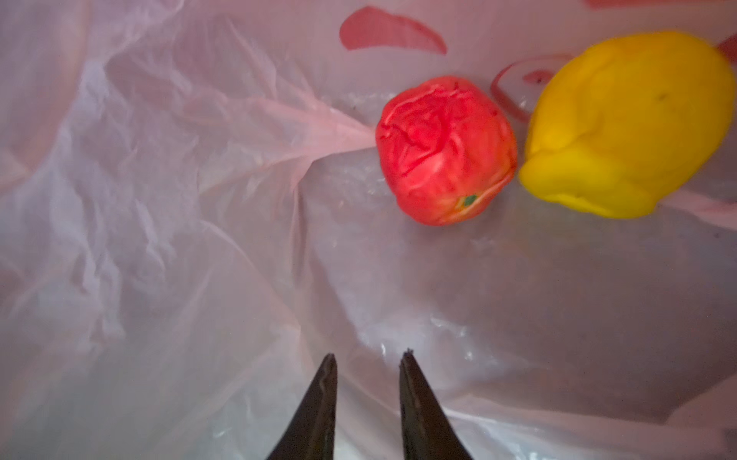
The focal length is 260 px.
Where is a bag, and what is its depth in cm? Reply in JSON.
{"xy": [554, 307], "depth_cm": 13.8}
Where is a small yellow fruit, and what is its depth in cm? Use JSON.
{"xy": [630, 122], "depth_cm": 9.8}
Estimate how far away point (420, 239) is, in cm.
17.0
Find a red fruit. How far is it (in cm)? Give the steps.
Position in the image: (446, 142)
Opposite edges: (418, 86), (476, 215)
Apparent size = √((476 - 418)² + (215 - 86)²) = 141 px
Real size ≈ 7.3 cm
Depth = focal length × real size / apparent size = 260 × 7.3 / 141 = 13.5 cm
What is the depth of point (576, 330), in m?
0.133
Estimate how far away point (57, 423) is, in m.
0.239
